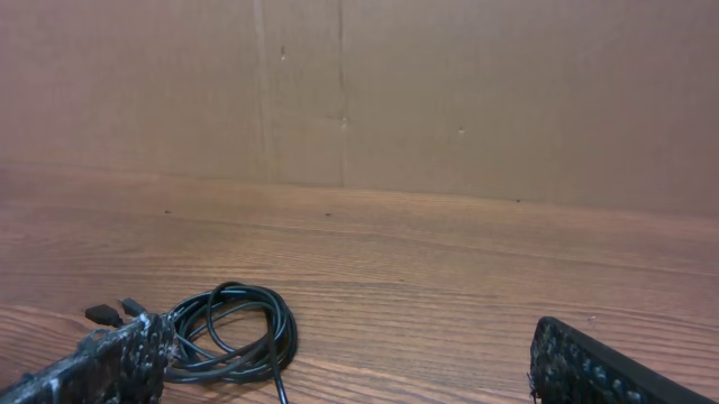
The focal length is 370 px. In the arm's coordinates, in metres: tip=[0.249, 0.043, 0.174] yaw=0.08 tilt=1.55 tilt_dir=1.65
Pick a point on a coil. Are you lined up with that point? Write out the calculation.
Coil: pixel (235, 330)
Going straight down, the gripper lands: below the picture
Error right in the picture ≈ -0.117 m
Error up in the picture ≈ 0.187 m
Picture right, in the arm's axes = (cos(yaw), sin(yaw)) = (cos(0.08), sin(0.08)) = (0.997, 0.080)
Picture up, in the arm's axes = (-sin(yaw), cos(yaw)) = (-0.080, 0.997)
Move = error right × picture right + error up × picture up = -0.117 × (0.997, 0.080) + 0.187 × (-0.080, 0.997) = (-0.132, 0.177) m
New position = tip + move = (0.249, 0.043) + (-0.132, 0.177) = (0.117, 0.220) m
Distance to move = √((-0.132)² + 0.177²) = 0.221 m
Lined up (within 0.02 m)? 0.221 ≥ 0.02, so no
